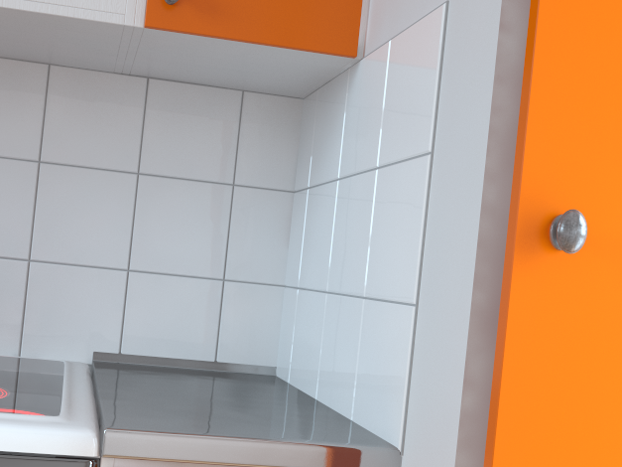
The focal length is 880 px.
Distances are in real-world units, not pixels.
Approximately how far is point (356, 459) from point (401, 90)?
0.49 m

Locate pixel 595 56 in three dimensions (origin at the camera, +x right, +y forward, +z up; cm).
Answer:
(27, 87, 17)

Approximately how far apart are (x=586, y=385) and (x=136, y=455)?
494 millimetres

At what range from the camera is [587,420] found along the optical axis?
0.85 metres

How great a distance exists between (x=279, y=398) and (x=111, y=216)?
511 mm

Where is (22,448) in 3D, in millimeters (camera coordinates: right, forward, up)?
(-327, 962, -244)

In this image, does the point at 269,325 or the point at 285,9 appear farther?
the point at 269,325

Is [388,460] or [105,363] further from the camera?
[105,363]

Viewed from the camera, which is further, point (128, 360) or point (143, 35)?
point (128, 360)

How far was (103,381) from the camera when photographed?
1.37 m

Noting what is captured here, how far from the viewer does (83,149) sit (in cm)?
164

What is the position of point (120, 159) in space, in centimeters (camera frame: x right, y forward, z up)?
(-36, 166, 14)

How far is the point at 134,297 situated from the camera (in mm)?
1658

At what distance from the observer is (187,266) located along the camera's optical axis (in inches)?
66.4

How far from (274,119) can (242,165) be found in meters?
0.11

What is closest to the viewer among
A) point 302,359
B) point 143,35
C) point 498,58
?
point 498,58

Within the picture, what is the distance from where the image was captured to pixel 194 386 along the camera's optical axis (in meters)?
1.43

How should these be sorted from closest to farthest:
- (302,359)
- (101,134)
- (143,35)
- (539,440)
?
1. (539,440)
2. (143,35)
3. (302,359)
4. (101,134)

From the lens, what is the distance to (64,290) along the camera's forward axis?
162cm

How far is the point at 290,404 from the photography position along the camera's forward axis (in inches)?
52.9

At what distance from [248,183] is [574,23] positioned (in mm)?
939

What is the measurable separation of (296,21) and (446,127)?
1.37 feet

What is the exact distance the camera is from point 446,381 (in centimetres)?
99
